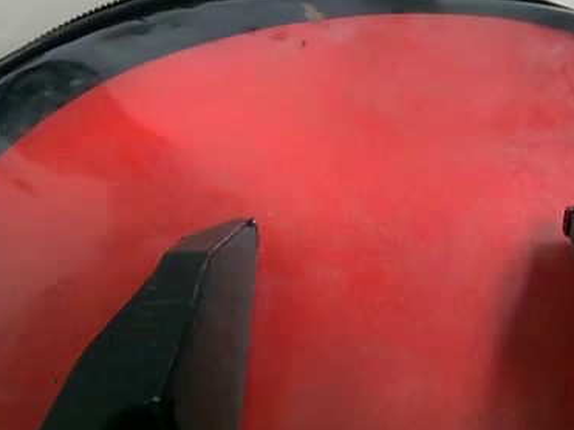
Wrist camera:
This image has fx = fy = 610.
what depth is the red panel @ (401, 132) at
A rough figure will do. Depth: 12 centimetres.
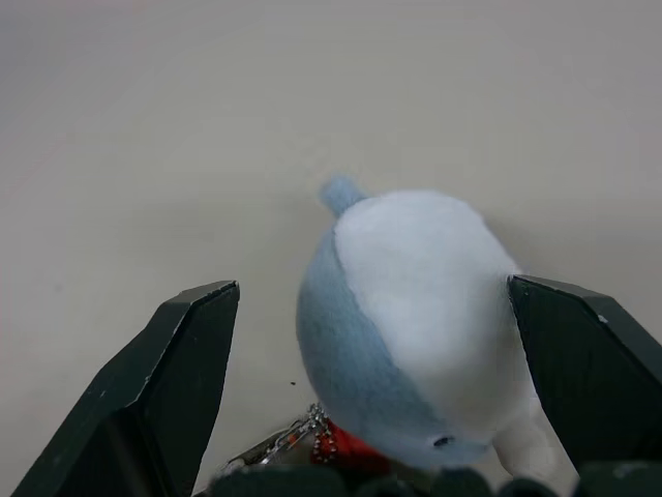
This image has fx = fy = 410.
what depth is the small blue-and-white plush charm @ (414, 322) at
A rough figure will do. Depth: 9 centimetres.
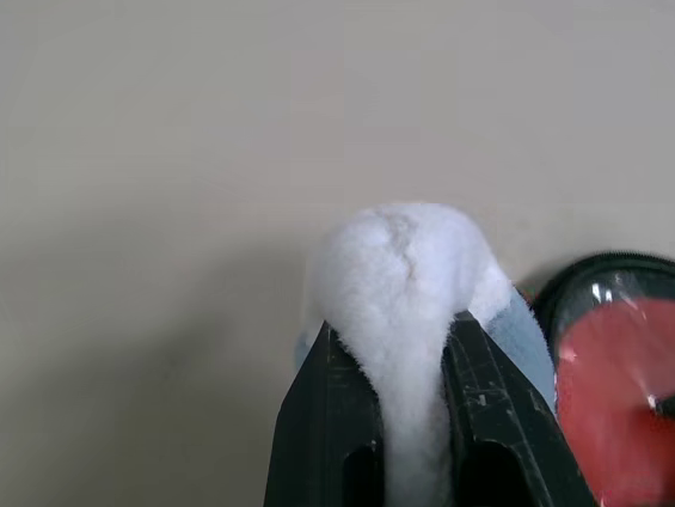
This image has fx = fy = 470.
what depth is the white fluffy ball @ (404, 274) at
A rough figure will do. Depth: 7 centimetres.
